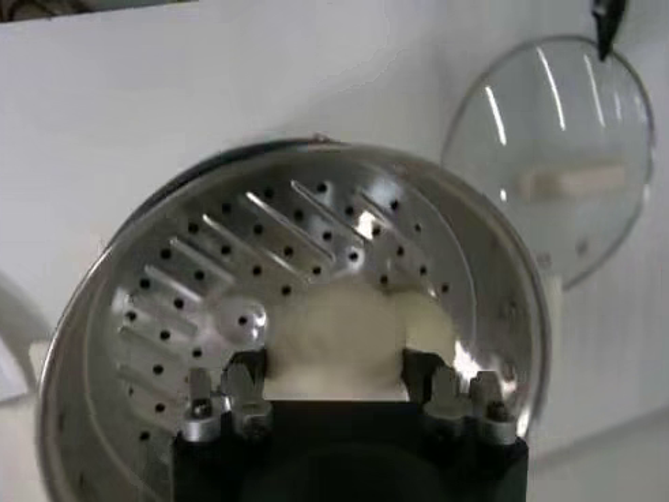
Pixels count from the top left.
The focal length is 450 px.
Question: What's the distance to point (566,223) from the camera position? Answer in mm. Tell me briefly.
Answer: The range from the camera to point (566,223) is 551 mm.

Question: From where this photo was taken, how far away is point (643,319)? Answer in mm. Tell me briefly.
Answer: Along the camera's viewing axis, point (643,319) is 638 mm out.

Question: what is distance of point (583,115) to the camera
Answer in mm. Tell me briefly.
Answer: Point (583,115) is at a depth of 532 mm.

